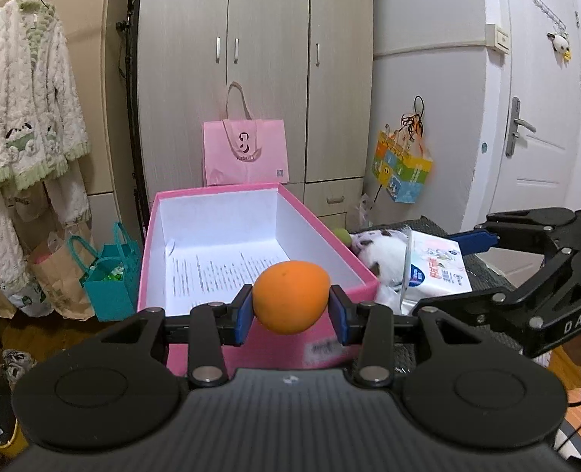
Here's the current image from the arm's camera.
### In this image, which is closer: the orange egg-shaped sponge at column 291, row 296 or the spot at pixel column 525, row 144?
The orange egg-shaped sponge at column 291, row 296.

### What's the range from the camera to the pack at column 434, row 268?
15.3 cm.

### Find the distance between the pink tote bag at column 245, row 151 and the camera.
101.5 cm.

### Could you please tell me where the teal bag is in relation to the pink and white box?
The teal bag is to the left of the pink and white box, further back.

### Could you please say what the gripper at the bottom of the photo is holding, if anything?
A rounded orange object

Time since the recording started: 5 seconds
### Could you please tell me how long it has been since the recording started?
5 seconds

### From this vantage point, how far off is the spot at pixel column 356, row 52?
109.4 cm.

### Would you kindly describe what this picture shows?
A gripper holds a rounded orange object in front of an open pink and white box, with another robotic gripper at the right and cupboards, bags and a door in the background.

